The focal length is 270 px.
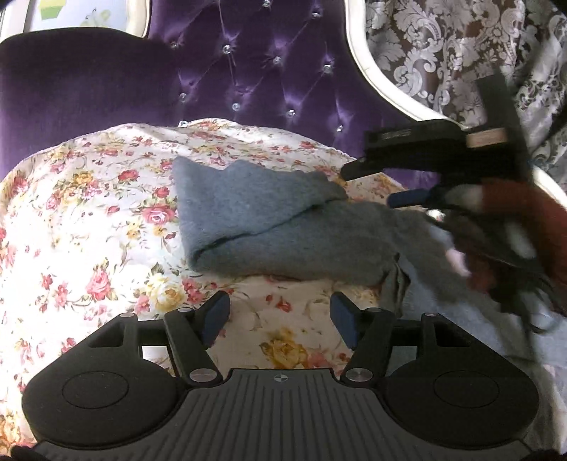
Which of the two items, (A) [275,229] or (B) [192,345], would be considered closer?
(B) [192,345]

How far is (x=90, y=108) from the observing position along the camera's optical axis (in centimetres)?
26.9

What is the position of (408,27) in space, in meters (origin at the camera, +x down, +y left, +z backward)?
(-0.422, -0.258, -0.359)

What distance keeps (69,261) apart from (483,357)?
0.233m

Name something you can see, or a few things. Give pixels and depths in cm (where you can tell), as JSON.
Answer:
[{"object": "dark purple armrest", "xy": [71, 99]}, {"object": "grey knitted garment", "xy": [269, 227], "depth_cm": 21.1}, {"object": "floral cover", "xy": [89, 213], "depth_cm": 17.8}, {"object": "patterned curtain", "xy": [443, 43], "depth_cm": 35.3}]

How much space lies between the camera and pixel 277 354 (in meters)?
0.140

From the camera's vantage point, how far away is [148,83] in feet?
1.146

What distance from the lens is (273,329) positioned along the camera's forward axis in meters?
0.153

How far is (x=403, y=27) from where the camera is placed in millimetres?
365

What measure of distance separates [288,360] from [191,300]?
0.224 ft

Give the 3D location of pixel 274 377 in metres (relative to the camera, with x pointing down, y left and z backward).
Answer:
(0.036, 0.002, -0.061)

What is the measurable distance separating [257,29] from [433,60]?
1.168 feet

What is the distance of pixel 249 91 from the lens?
451 millimetres

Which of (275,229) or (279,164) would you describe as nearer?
(275,229)

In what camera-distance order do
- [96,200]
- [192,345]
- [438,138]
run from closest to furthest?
[192,345], [438,138], [96,200]

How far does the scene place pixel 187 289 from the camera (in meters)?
0.158

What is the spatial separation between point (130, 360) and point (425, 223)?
35.0 centimetres

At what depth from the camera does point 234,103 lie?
18.22 inches
